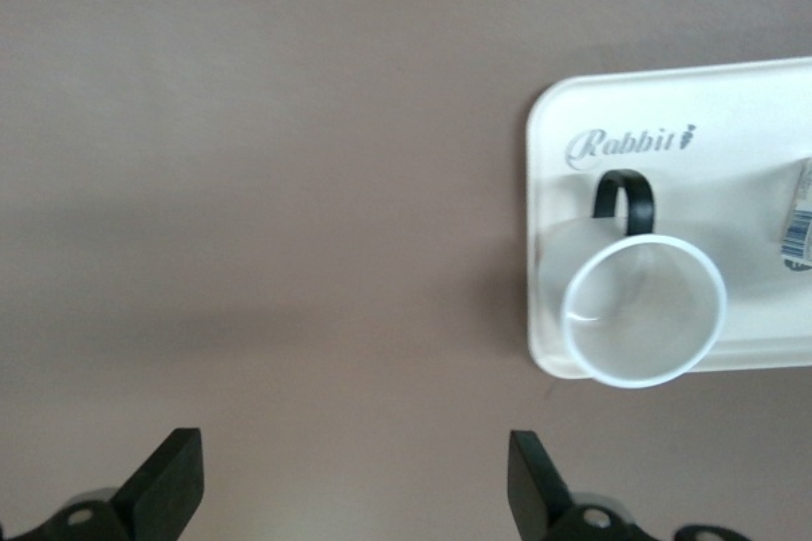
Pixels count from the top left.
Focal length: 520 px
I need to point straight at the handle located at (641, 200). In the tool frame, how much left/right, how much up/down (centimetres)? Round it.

Shift 15 centimetres to the right and 9 centimetres up.

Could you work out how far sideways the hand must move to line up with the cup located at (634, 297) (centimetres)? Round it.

Should be 19 centimetres to the right.

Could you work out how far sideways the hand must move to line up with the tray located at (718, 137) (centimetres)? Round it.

Should be 24 centimetres to the right.

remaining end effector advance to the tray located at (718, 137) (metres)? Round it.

Approx. 0.20 metres.

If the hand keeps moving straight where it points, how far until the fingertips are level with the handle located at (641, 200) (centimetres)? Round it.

14 centimetres or so.

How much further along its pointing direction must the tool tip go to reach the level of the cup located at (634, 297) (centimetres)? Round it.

22 centimetres from the fingertips.

